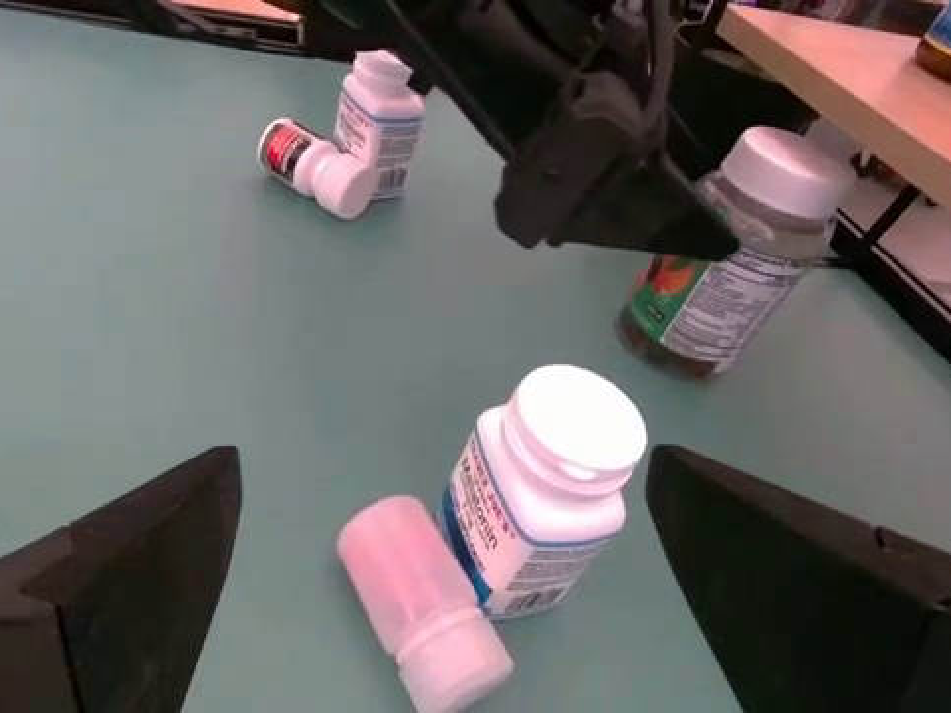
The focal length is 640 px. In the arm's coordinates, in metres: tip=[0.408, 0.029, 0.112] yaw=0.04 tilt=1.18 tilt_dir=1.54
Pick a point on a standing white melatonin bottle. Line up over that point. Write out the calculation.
Standing white melatonin bottle: at (547, 486)
Spot straight below the gripper: below the image
Gap right in the image ≈ 0.044 m
Gap up in the image ≈ 0.037 m
Image right, in the arm's axes = (cos(yaw), sin(yaw)) = (cos(0.04), sin(0.04)) = (0.999, 0.040)
Image up, in the arm's axes = (-sin(yaw), cos(yaw)) = (-0.040, 0.999)
Move = gap right × image right + gap up × image up = 0.044 × (0.999, 0.040) + 0.037 × (-0.040, 0.999) = (0.042, 0.039) m
Goal = tip + move = (0.408, 0.029) + (0.042, 0.039) = (0.450, 0.068) m
Length of the move = √(0.042² + 0.039²) = 0.057 m
Already lined up (within 0.02 m)? 0.057 ≥ 0.02, so no
